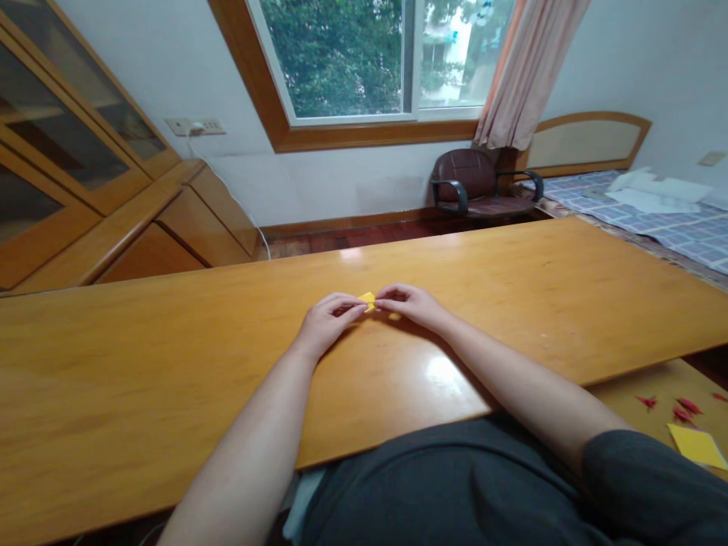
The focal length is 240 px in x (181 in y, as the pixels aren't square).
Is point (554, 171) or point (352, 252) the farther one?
point (554, 171)

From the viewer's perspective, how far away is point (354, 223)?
1901 millimetres

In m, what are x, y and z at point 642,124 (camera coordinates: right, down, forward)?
(1.930, -1.383, 1.402)

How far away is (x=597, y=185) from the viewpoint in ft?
4.77

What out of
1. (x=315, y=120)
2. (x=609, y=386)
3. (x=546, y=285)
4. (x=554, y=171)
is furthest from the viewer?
(x=554, y=171)

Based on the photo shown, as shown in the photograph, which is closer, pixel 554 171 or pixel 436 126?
pixel 436 126

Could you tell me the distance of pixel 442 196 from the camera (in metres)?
1.56

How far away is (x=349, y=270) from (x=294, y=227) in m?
1.58

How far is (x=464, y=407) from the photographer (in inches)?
12.21

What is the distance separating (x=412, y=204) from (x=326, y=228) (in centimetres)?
73.7

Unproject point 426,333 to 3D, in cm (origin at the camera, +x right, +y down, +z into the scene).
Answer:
(11.3, 14.4, 41.3)

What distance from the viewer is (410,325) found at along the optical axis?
42.8cm

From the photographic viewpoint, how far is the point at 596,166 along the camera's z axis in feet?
5.28

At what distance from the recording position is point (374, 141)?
1.47 meters

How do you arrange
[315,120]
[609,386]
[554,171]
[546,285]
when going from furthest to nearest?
[554,171] > [315,120] > [609,386] > [546,285]

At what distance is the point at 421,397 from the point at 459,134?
189.7 centimetres

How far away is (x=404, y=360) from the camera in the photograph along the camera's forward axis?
36.9 cm

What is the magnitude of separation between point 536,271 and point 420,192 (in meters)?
1.56

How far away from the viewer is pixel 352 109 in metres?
4.40

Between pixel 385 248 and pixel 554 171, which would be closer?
pixel 385 248

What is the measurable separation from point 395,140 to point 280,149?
2.308 feet

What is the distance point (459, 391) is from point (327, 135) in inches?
68.36

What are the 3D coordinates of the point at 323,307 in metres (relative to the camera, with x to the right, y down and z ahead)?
(-0.060, 0.070, 0.379)
